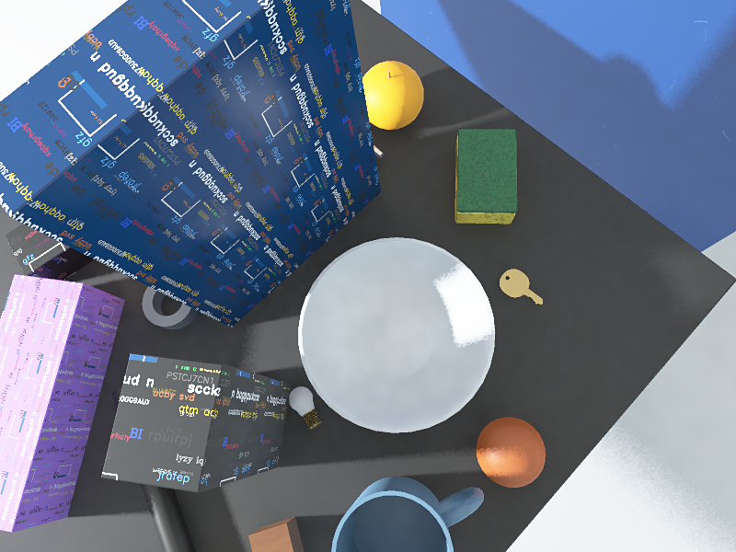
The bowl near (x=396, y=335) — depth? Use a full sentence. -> Relative to the camera, the bowl near (x=396, y=335) sits at a depth of 53.2 cm.
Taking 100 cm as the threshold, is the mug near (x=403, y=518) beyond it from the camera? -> nope
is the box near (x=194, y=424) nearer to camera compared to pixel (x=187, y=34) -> nope
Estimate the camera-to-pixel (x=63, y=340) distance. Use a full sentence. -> Pixel (x=63, y=340) appears at a camera distance of 48.8 cm.
